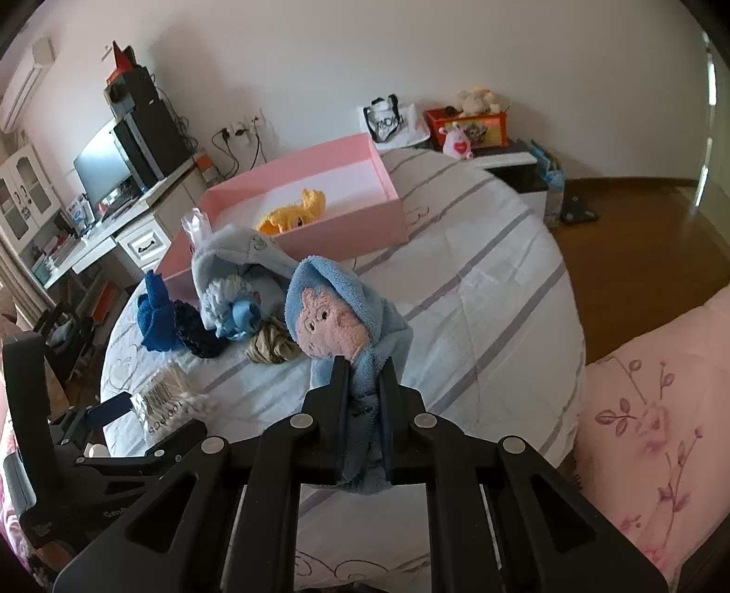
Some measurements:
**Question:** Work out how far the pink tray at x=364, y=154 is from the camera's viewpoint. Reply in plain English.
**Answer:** Approximately 0.401 m.

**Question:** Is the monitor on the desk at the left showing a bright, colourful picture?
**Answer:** No, its screen looks plain with no colourful picture on it.

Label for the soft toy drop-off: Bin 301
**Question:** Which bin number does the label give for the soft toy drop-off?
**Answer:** Bin 301

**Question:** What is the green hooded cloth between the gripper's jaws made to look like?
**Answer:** It's blue, not green; it has a pinkish face.

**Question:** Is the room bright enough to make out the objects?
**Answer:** Yes, the room is evenly lit and the objects are easy to make out.

